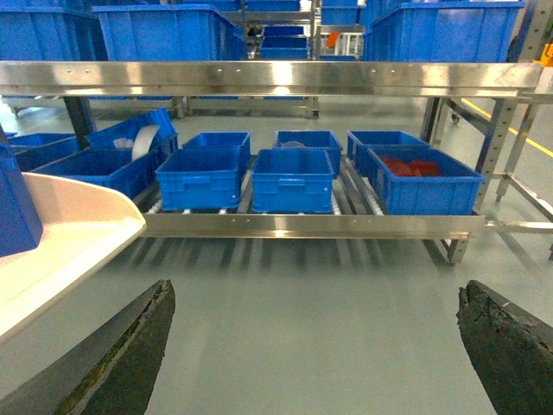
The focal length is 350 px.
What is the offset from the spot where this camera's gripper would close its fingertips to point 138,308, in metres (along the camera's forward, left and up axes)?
(-0.018, 0.044, 0.000)

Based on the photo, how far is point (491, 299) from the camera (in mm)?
95

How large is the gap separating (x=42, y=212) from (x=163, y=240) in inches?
61.12

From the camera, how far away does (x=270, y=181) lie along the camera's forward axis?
4.351 feet

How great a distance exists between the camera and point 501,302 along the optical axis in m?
0.10

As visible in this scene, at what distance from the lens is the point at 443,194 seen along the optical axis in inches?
51.80

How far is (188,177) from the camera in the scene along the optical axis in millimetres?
1346

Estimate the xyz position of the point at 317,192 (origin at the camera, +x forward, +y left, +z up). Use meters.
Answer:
(1.342, -0.133, 0.084)

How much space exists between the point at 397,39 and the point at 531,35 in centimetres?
43.4

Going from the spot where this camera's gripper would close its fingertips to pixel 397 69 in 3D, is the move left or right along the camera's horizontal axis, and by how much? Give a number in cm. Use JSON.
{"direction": "right", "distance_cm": 34.0}

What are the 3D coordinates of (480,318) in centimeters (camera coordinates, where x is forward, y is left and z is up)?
(8.7, -5.0, -2.7)

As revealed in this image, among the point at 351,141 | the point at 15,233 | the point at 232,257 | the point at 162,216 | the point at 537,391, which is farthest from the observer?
the point at 351,141

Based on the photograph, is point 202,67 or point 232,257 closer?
point 202,67

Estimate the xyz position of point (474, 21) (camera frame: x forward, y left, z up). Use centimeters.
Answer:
(102.3, -57.0, 57.5)

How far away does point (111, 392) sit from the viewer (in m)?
0.07

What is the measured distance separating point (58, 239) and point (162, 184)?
1105 millimetres

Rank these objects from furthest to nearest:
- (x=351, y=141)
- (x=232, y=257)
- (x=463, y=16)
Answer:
(x=351, y=141), (x=232, y=257), (x=463, y=16)

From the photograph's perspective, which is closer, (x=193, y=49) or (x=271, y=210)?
(x=193, y=49)

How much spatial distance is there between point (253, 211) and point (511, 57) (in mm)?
1052

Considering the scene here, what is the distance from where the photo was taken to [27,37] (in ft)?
3.46

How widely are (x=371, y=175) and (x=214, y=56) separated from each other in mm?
912

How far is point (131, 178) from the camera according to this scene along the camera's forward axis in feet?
4.80

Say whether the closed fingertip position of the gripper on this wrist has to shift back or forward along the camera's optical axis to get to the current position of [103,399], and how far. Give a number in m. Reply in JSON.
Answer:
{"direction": "back", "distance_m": 0.034}

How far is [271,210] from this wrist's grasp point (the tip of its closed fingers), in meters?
1.27

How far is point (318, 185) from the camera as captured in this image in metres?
1.33

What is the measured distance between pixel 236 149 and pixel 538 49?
3.923 ft
